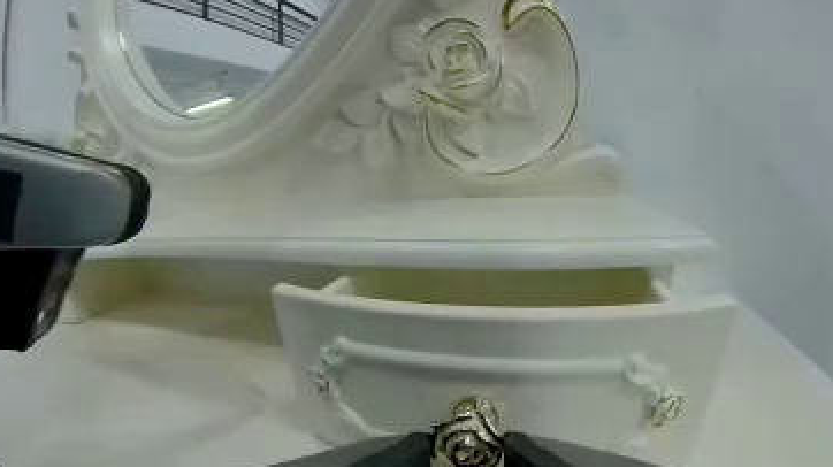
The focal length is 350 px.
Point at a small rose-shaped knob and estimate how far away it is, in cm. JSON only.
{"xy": [465, 440], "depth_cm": 10.0}
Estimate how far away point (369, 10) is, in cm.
21.1
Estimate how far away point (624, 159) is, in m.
0.242
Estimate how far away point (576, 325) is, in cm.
10.1
